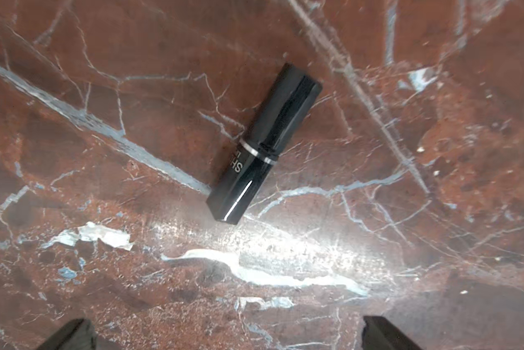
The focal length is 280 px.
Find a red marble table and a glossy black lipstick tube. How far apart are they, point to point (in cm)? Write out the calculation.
Red marble table: at (2, 56), depth ~ 13.7 cm
Glossy black lipstick tube: at (265, 144), depth ~ 12.6 cm
Offset in the image plane ~ 13.4 cm
Depth offset = 13.7 - 12.6 = 1.1 cm
Straight-line distance = sqrt(offset in the image plane**2 + depth offset**2) = sqrt(13.4**2 + 1.1**2) = 13.4 cm
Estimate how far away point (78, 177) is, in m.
0.154
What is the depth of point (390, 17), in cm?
12.6
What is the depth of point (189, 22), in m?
0.129
